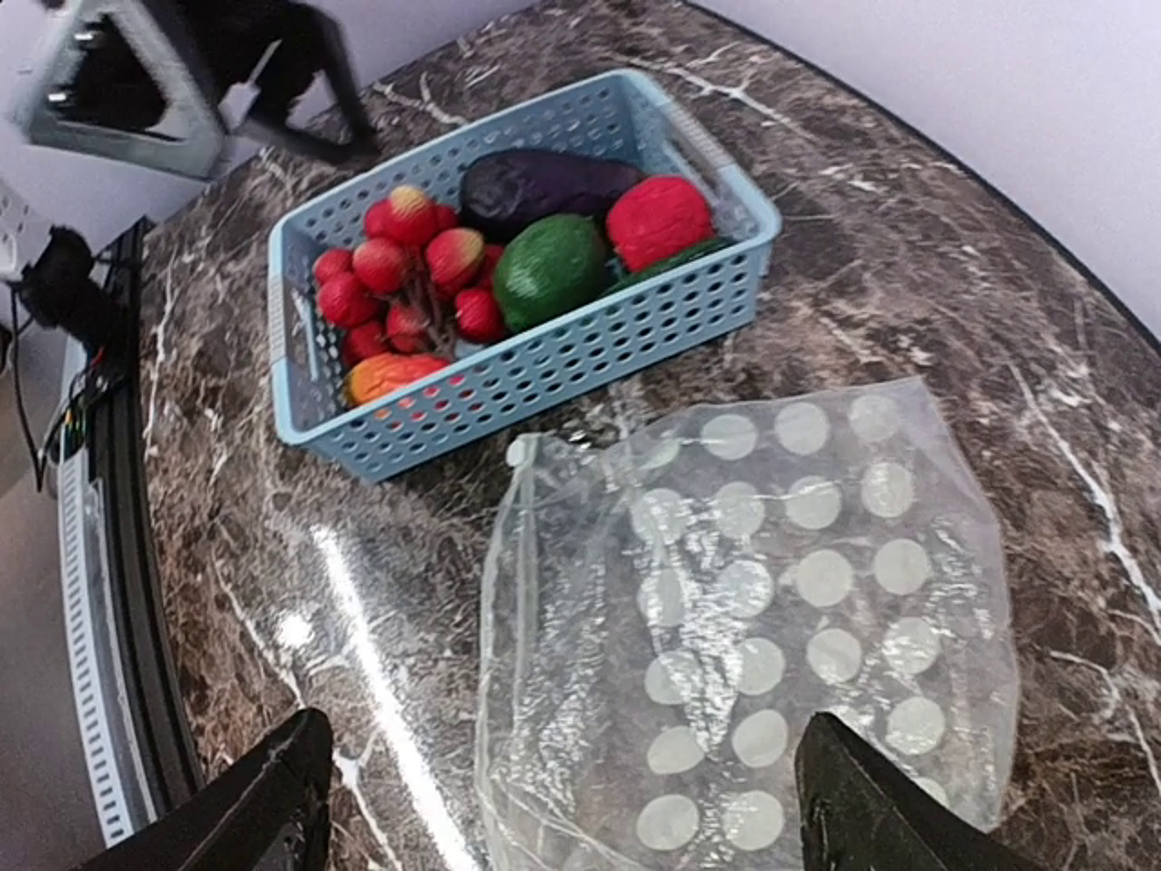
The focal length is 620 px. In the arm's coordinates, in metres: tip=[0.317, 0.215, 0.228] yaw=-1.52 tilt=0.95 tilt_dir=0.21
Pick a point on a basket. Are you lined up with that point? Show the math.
Basket: at (614, 117)
Where the gripper would land if lowered straight down: (658, 740)
Error right in the image ≈ 0.002 m
Error up in the image ≈ 0.415 m
Image right, in the arm's axes = (cos(yaw), sin(yaw)) = (cos(-1.52), sin(-1.52)) = (0.051, -0.999)
Image up, in the arm's axes = (-sin(yaw), cos(yaw)) = (0.999, 0.051)
Move = error right × image right + error up × image up = 0.002 × (0.051, -0.999) + 0.415 × (0.999, 0.051) = (0.415, 0.019) m
Target = tip + move = (0.317, 0.215) + (0.415, 0.019) = (0.732, 0.234) m
Distance to move = √(0.415² + 0.019²) = 0.415 m
Lined up (within 0.02 m)? 0.415 ≥ 0.02, so no
